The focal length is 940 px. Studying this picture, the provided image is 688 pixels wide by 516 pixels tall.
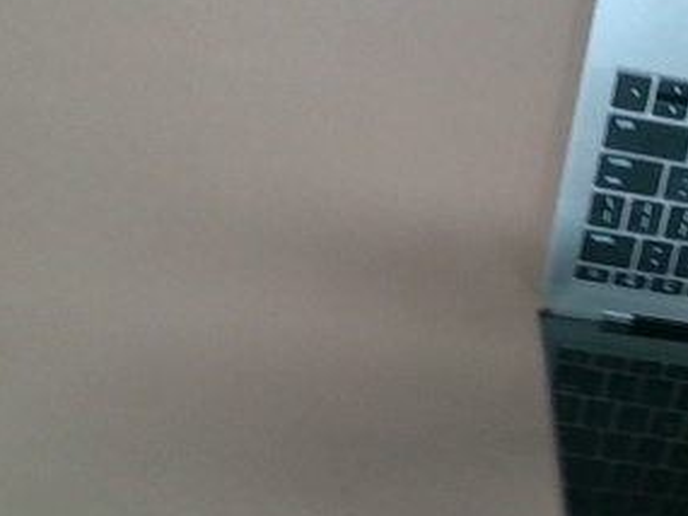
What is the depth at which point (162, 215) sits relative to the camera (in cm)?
47.7

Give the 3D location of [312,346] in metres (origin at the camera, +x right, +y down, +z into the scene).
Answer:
(-0.015, 0.046, 0.486)

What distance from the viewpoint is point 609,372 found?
39.7 centimetres

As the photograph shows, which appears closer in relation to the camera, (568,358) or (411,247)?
(568,358)

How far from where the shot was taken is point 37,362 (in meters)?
0.507

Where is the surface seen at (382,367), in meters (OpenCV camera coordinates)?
(0.020, 0.057, 0.484)

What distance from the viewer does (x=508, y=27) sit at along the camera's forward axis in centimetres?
43.2

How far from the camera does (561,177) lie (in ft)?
1.463

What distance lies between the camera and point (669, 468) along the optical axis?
1.047ft

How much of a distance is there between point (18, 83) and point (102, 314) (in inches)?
4.45

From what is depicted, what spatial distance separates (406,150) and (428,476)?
17.4cm

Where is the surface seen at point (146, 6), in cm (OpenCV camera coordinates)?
(-8.4, -10.9, 45.1)

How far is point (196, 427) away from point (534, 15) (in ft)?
0.881

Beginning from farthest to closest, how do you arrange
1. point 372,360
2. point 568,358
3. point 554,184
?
point 372,360
point 554,184
point 568,358

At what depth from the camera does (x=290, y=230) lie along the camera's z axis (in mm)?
471

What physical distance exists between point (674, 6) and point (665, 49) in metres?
0.018

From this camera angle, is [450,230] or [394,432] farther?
[394,432]

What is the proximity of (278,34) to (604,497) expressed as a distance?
258 mm

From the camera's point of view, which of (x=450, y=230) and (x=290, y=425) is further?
(x=290, y=425)

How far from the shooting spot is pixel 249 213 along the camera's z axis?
47.1 centimetres

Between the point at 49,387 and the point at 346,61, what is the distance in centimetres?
22.8

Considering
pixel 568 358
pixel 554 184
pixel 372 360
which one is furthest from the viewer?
pixel 372 360

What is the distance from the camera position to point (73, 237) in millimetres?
486
